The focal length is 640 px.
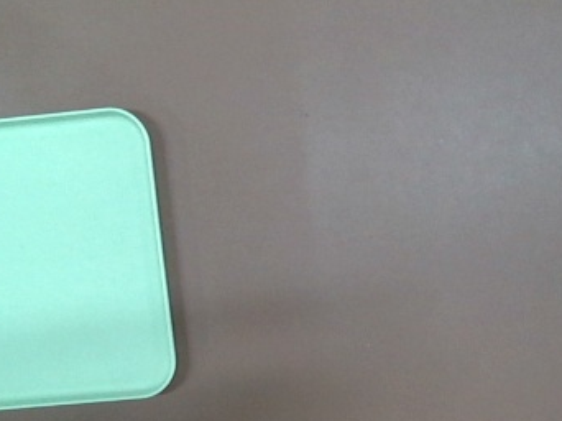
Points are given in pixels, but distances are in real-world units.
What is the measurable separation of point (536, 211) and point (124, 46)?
15.69 inches

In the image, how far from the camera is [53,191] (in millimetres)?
610

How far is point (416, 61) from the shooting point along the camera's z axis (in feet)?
1.864

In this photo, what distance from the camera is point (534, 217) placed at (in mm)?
554

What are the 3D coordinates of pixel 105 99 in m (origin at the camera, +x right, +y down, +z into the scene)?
(-0.156, -0.098, 0.606)

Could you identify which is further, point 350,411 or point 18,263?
point 18,263

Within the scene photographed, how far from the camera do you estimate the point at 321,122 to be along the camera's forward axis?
580 millimetres

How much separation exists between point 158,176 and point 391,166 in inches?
8.35

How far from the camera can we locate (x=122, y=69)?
60.4cm

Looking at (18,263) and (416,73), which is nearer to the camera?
(416,73)

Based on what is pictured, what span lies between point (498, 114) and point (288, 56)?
19.4 centimetres

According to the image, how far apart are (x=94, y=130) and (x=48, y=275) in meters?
0.140

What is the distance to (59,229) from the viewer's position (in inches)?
23.99

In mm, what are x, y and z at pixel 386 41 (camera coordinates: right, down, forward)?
(95, -148, 572)

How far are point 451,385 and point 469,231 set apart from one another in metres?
0.144

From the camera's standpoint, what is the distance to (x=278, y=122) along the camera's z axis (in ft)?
1.919

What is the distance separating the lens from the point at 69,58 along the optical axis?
2.003 ft

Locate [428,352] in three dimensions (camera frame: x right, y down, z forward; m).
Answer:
(0.136, 0.131, 0.567)

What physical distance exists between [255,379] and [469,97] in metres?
0.322

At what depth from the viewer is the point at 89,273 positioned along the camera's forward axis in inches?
23.87
